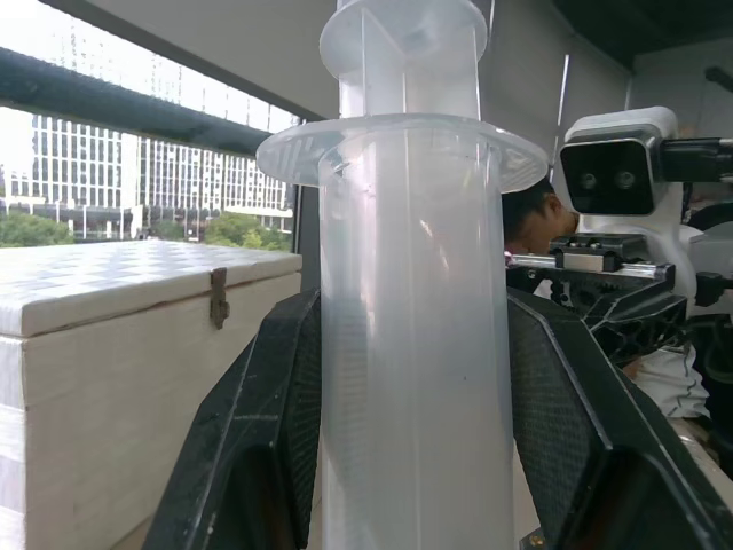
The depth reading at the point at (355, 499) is 83 mm.
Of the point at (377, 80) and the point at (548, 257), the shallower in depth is the point at (377, 80).
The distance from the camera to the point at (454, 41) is 90 mm.
